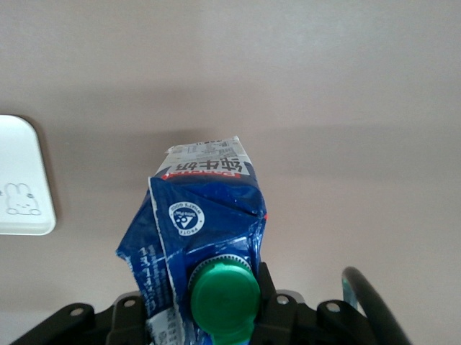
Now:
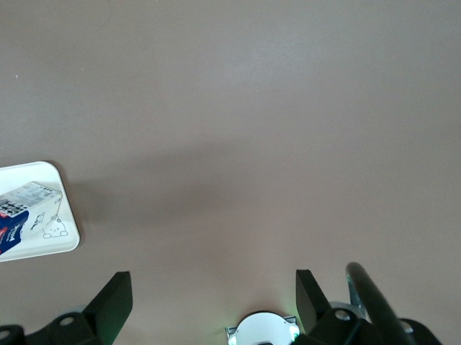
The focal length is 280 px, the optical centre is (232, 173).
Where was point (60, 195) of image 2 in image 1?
[35, 164]
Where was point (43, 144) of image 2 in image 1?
[17, 92]
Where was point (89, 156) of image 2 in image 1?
[81, 120]
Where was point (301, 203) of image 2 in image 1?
[341, 227]
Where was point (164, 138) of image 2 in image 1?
[189, 116]
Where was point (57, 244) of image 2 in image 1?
[24, 223]
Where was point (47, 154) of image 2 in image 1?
[22, 106]
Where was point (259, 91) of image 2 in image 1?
[332, 79]
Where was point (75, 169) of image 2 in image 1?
[60, 135]
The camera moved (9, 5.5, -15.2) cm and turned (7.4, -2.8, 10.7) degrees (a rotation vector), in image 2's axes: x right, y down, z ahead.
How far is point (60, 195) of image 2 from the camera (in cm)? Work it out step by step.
In image 1: (35, 164)
Lens distortion: small
Without the rotation = (35, 164) rotated by (-7.4, 2.8, -10.7) degrees = (57, 235)
Disparity in y = 235 − 195 = 40 px
Pixels from centre = 235 − 173 = 62 px
Depth = (focal length × move down − pixels from centre × move ahead) / disparity = (280 × 5.5 − 62 × (-15.2)) / 40 = (1540 − (-942.4)) / 40 = 2482.4 / 40 = 62.1 cm
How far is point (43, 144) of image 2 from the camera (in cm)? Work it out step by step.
In image 1: (17, 92)
Lens distortion: small
Without the rotation = (17, 92) rotated by (-7.4, 2.8, -10.7) degrees = (34, 169)
Disparity in y = 169 − 144 = 25 px
Pixels from centre = 169 − 173 = -4 px
Depth = (focal length × move down − pixels from centre × move ahead) / disparity = (280 × 5.5 − (-4) × (-15.2)) / 25 = (1540 − 60.8) / 25 = 1479.2 / 25 = 59.2 cm
